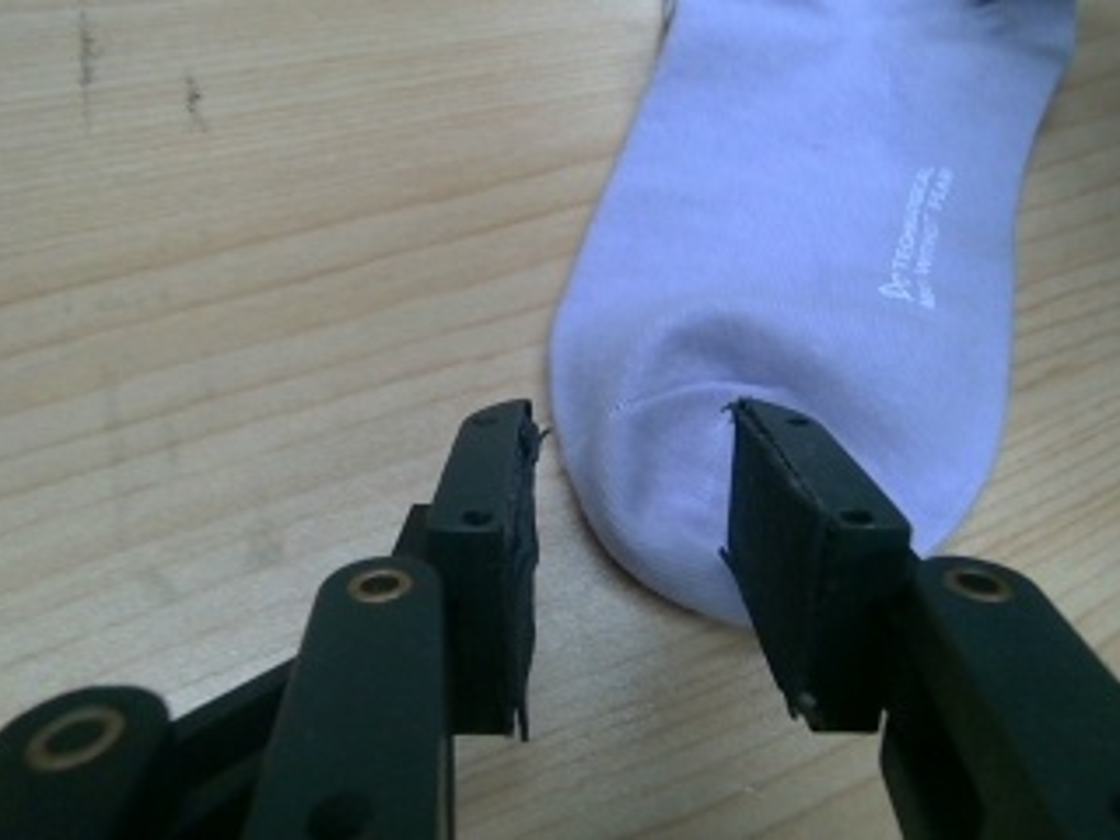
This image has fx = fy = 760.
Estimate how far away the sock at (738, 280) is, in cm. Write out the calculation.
Actual size: about 8.2 cm
Edge pixels: (582, 252), (1008, 331)
Size in the image = sqrt((1008 - 582)^2 + (331 - 252)^2) = 433 px
Depth = focal length * actual size / size in the image = 760 * 8.2 / 433 = 14.4 cm
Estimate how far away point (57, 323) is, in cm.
13.4
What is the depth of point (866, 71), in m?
0.16
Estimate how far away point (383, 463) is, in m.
0.13
